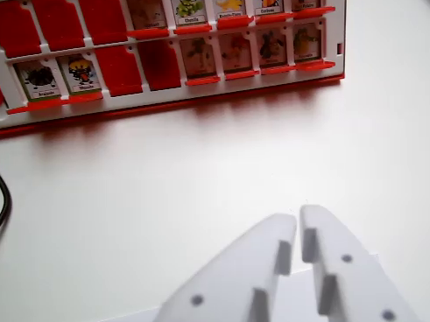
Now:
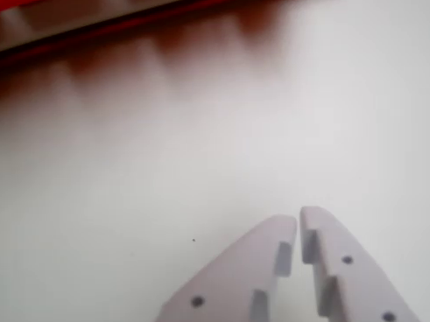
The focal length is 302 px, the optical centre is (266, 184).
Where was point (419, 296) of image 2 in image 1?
[375, 208]
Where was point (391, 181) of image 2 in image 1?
[361, 158]
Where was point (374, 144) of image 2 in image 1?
[354, 143]
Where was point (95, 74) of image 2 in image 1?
[239, 107]
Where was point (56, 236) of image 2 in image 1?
[216, 164]
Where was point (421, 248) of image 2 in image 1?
[376, 188]
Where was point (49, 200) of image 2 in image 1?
[215, 150]
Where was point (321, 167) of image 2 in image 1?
[330, 150]
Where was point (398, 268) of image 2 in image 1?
[365, 195]
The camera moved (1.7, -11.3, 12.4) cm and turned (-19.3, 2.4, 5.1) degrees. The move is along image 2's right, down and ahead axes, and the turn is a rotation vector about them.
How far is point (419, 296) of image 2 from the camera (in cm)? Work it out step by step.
Match in image 1: (375, 208)
Lens distortion: small
With the camera's turn undone = (375, 208) rotated by (19.3, -2.4, -5.1) degrees = (362, 95)
Disparity in y = 95 - 296 = -201 px
Pixels from centre = 95 - 184 = -89 px
Depth = (focal length × move down - pixels from centre × move ahead) / disparity = (302 × (-11.3) - (-89) × 12.4) / (-201) = (-3412.6 - (-1103.6)) / (-201) = -2309 / (-201) = 11.5 cm
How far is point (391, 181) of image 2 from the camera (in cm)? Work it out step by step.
Match in image 1: (361, 158)
Lens distortion: small
With the camera's turn undone = (361, 158) rotated by (19.3, -2.4, -5.1) degrees = (348, 40)
Disparity in y = 40 - 181 = -141 px
Pixels from centre = 40 - 184 = -144 px
Depth = (focal length × move down - pixels from centre × move ahead) / disparity = (302 × (-11.3) - (-144) × 12.4) / (-141) = (-3412.6 - (-1785.6)) / (-141) = -1627 / (-141) = 11.5 cm
